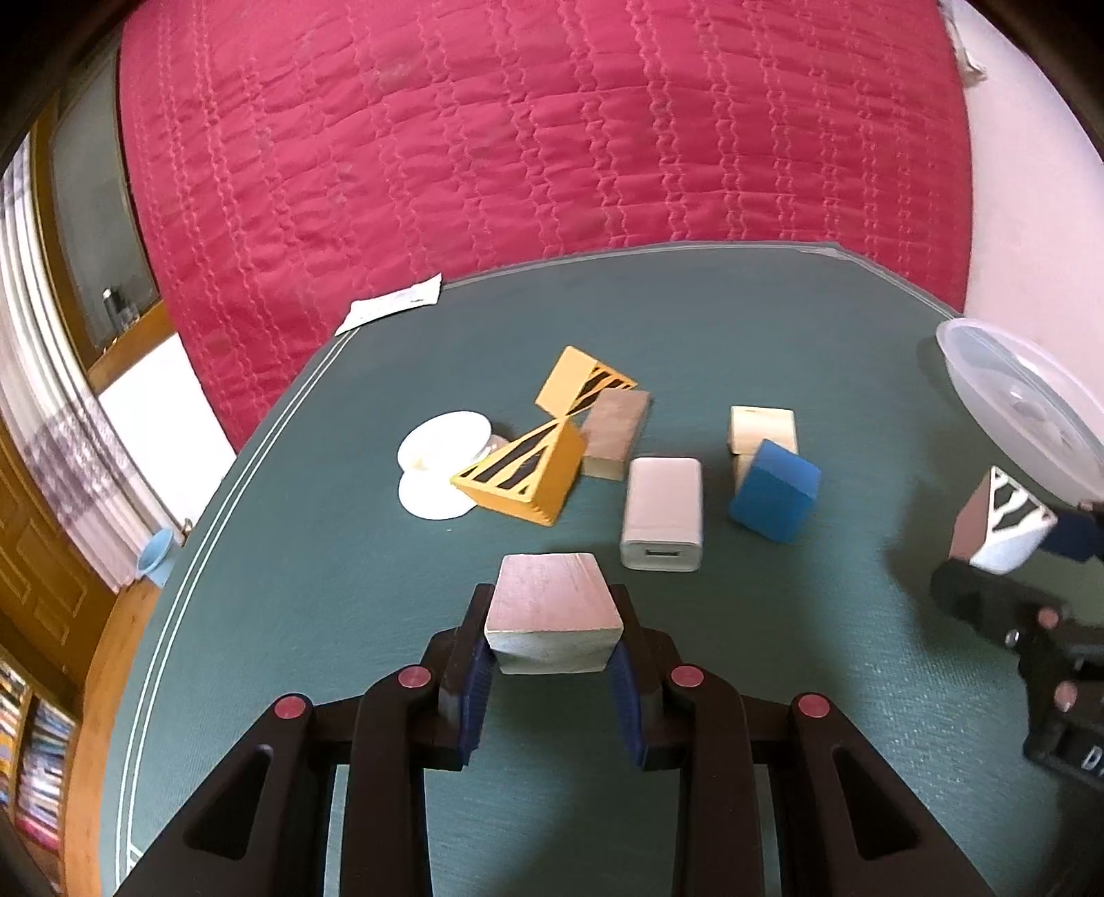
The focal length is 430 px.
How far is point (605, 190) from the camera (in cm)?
50.8
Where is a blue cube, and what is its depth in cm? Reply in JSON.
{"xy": [776, 496], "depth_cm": 14.6}
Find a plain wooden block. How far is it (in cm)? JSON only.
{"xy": [553, 618], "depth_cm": 9.3}
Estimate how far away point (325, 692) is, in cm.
13.7
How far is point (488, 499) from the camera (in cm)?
17.7
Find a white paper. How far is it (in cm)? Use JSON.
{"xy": [423, 294], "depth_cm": 50.7}
